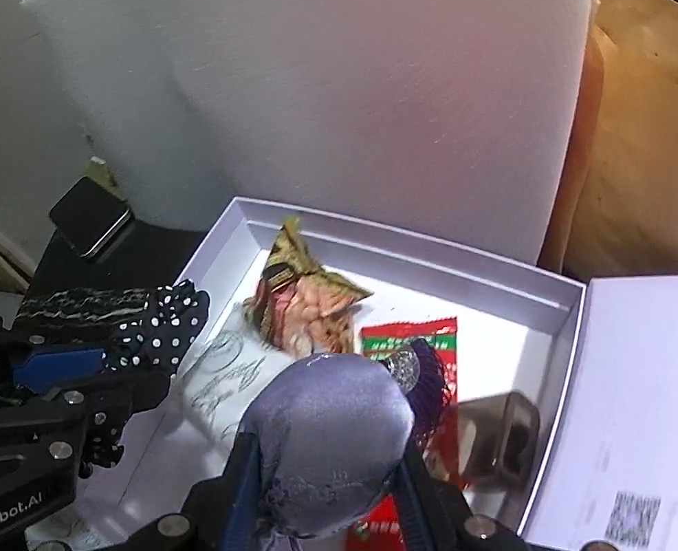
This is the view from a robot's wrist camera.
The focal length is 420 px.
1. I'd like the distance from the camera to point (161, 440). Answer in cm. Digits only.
25.3
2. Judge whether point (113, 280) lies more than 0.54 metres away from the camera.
no
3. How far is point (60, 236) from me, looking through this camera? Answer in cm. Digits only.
38.4
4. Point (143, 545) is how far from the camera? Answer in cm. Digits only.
5.8
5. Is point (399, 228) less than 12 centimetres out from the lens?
no
